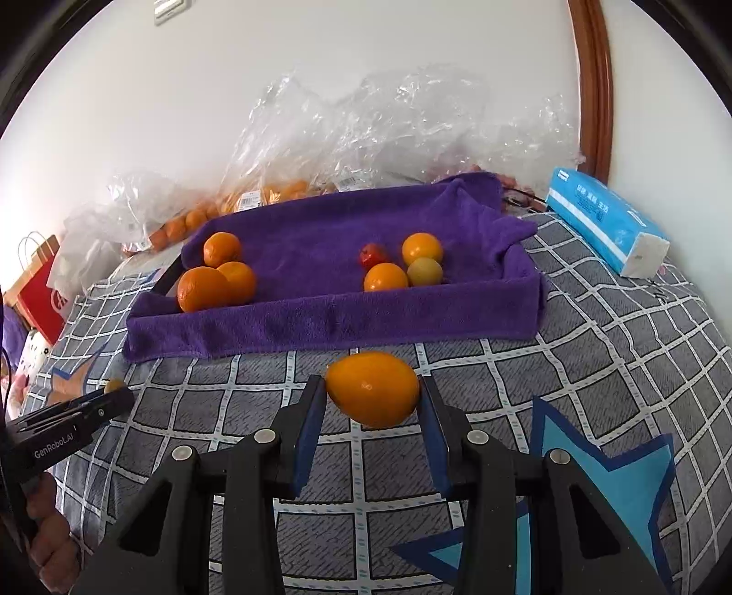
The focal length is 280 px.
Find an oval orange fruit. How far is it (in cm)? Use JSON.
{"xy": [372, 387], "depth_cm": 9.9}
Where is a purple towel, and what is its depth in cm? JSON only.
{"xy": [301, 246], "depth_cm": 28.8}
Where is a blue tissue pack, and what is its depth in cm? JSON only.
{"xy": [578, 199], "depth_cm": 23.7}
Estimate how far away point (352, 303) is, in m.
0.17
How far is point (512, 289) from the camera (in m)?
0.16
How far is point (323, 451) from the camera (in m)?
0.13
